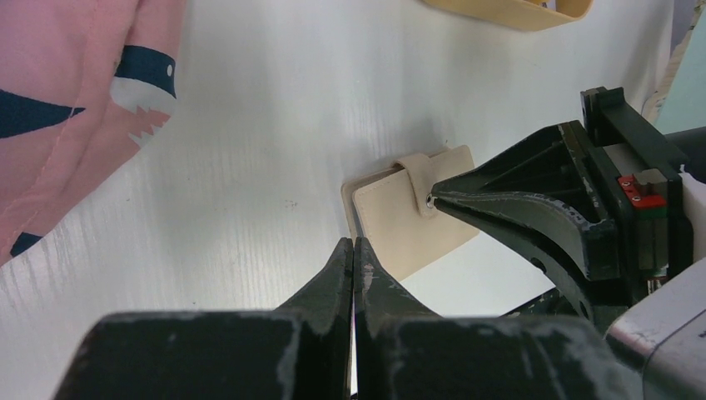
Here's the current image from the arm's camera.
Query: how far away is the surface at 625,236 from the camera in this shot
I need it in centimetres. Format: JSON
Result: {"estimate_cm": 11.1}
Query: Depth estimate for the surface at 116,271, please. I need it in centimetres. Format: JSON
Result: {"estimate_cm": 16.7}
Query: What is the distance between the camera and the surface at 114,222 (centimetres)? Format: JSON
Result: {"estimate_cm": 16.5}
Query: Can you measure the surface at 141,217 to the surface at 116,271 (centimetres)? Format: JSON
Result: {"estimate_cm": 2.7}
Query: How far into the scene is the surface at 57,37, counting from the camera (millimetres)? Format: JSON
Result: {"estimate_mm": 95}
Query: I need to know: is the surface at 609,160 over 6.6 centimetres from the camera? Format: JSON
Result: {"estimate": true}
